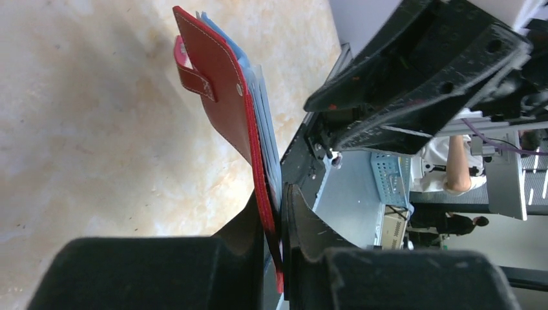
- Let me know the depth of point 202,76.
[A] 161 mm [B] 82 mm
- [A]
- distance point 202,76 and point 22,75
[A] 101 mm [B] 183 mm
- [A]
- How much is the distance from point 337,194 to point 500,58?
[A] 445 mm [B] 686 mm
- [A]
